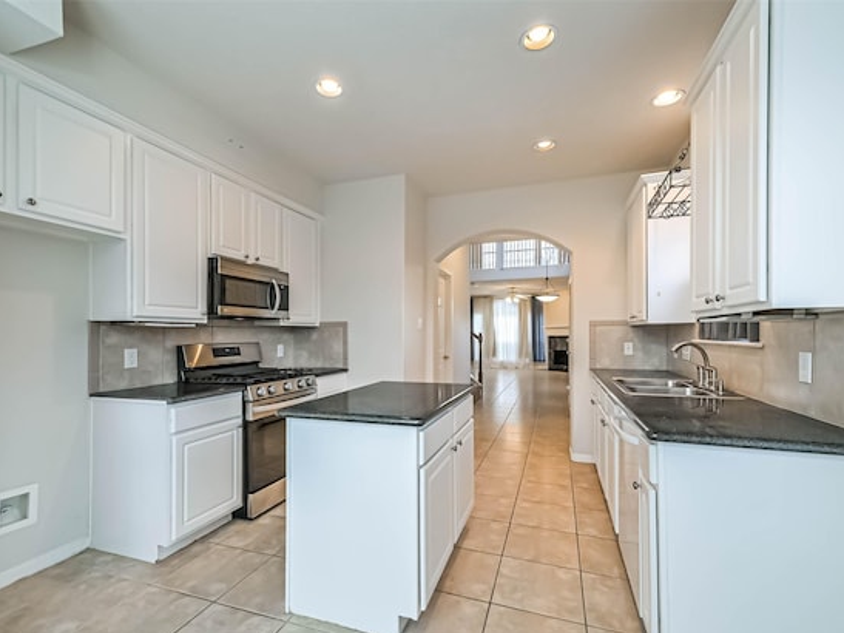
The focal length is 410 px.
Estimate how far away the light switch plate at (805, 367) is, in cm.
168.7
